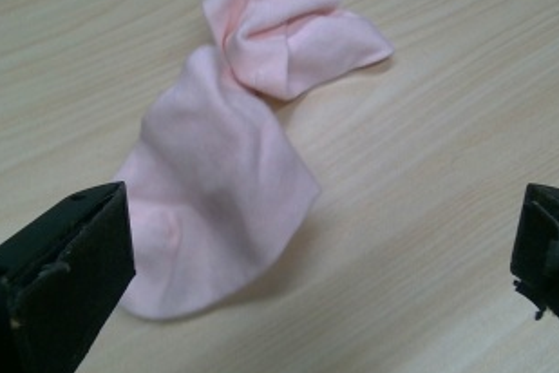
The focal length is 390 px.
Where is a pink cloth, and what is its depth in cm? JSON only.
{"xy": [214, 174], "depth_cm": 15.2}
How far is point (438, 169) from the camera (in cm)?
18.8
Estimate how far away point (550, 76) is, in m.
0.213
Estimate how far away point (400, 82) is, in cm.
21.2
